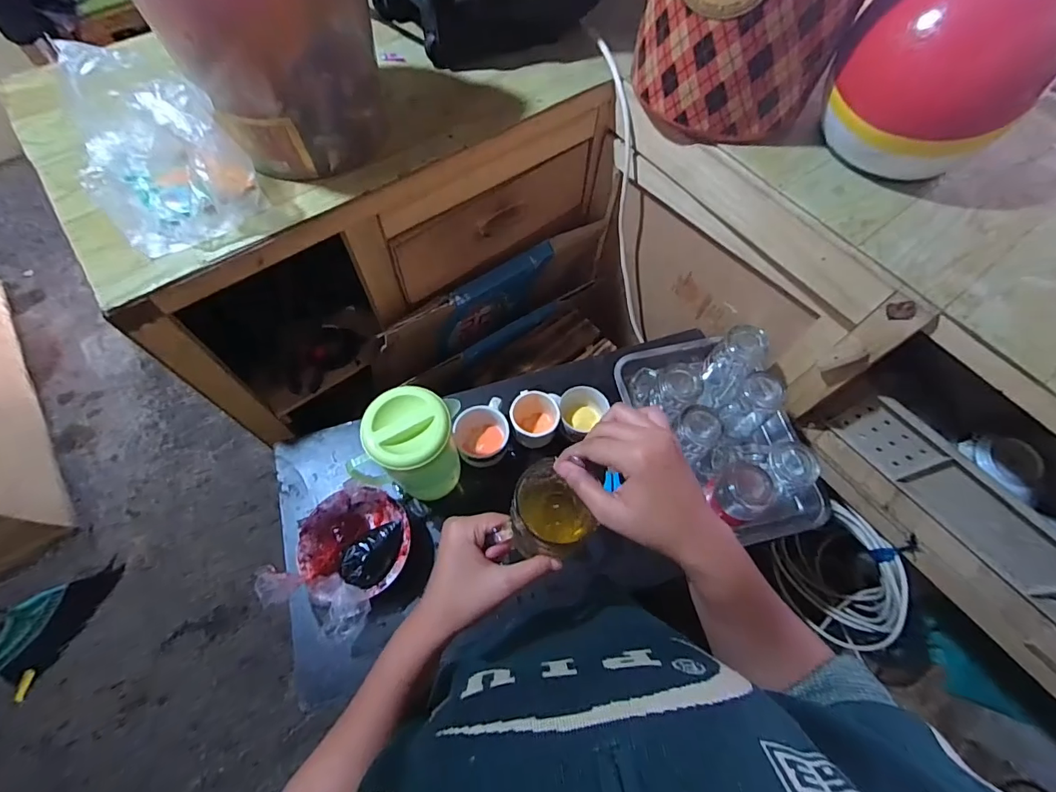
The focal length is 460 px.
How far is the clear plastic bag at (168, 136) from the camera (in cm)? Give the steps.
Opposite edges: (71, 42), (211, 250)
Physical size: about 29.4 cm
Size in the image = sqrt((211 - 71)^2 + (250 - 42)^2) = 251 px
Distance from the camera = focal length * physical size / size in the image = 460 * 29.4 / 251 = 53.9 cm
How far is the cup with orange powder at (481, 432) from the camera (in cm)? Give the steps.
Opposite edges: (492, 397), (492, 465)
Physical size: about 11.1 cm
Size in the image = 465 - 397 = 68 px
Distance from the camera = focal length * physical size / size in the image = 460 * 11.1 / 68 = 75.1 cm
